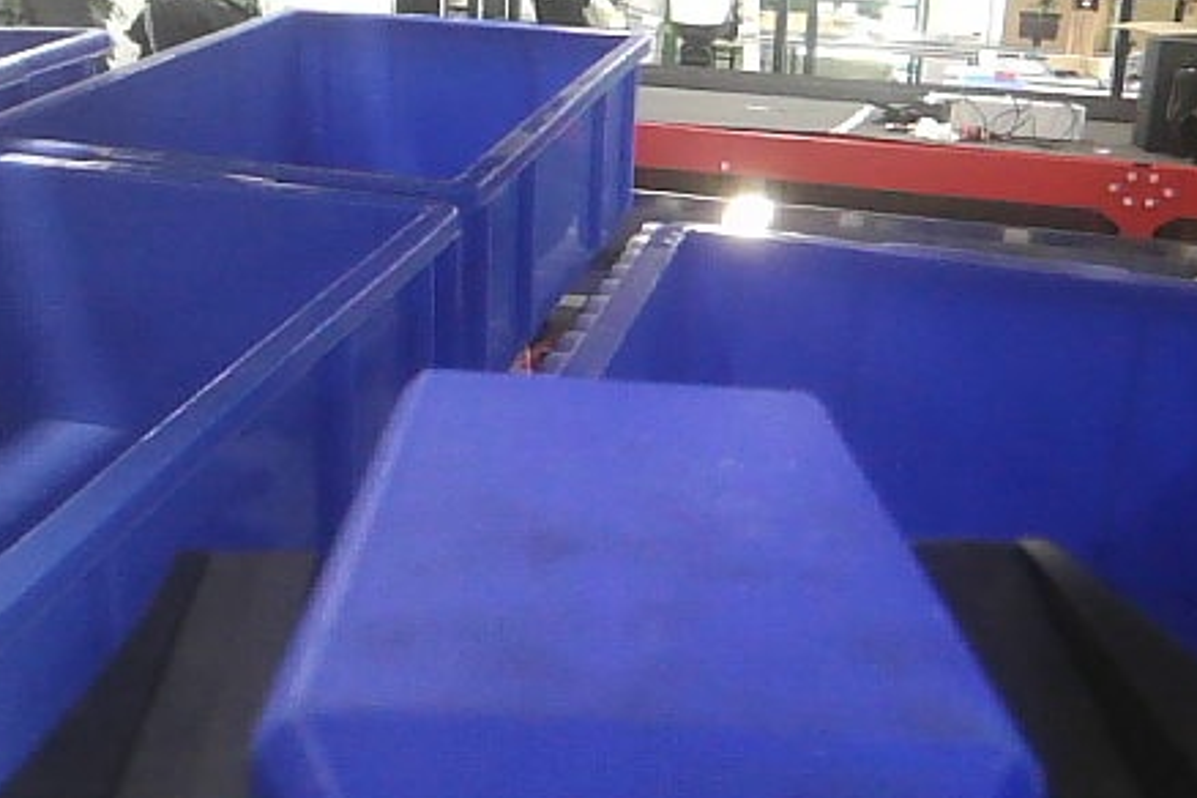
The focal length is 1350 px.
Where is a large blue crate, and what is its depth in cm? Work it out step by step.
Location: (632, 698)
Endpoints: (285, 672), (979, 672)
Size in the image = 979 - 285 = 694 px
Real size ≈ 3.9 cm
Distance from the camera = focal length × real size / size in the image = 1350 × 3.9 / 694 = 7.6 cm
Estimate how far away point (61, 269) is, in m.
0.80
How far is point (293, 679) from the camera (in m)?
0.07
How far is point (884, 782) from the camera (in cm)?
6.9
